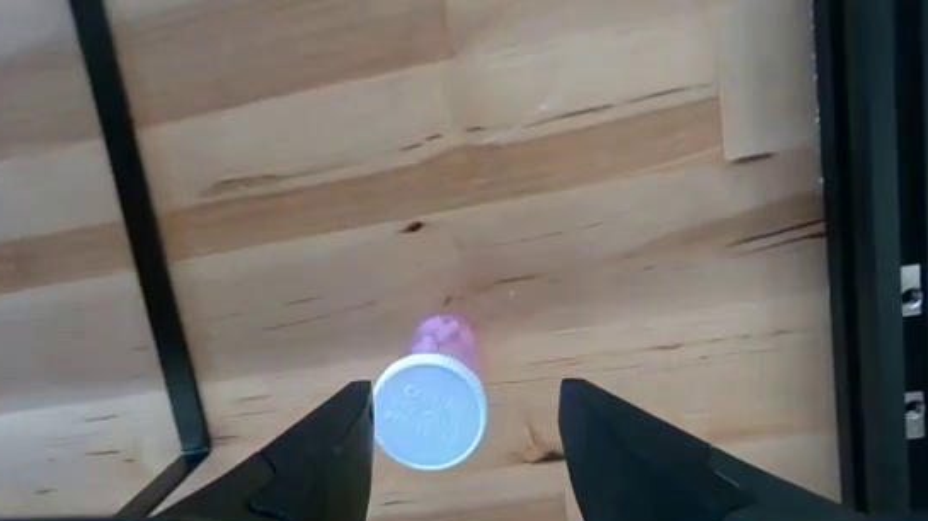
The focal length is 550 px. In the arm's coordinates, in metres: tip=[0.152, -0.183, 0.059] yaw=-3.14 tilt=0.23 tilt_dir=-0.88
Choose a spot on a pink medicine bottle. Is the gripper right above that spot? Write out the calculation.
Pink medicine bottle: pixel (431, 406)
Going straight down, the gripper lands at: (480, 382)
Error right in the picture ~ -0.011 m
Error up in the picture ~ -0.006 m
Picture right, in the arm's axes = (cos(yaw), sin(yaw)) = (cos(-3.14), sin(-3.14)) = (-1.000, -0.002)
Picture up, in the arm's axes = (-sin(yaw), cos(yaw)) = (0.002, -1.000)
Move = error right * picture right + error up * picture up = -0.011 * (-1.000, -0.002) + (-0.006) * (0.002, -1.000) = (0.011, 0.006) m
Target = tip + move = (0.152, -0.183) + (0.011, 0.006) = (0.163, -0.177) m
Length of the move = sqrt(0.011**2 + 0.006**2) = 0.013 m
Lined up (within 0.02 m)? 0.013 < 0.02, so yes
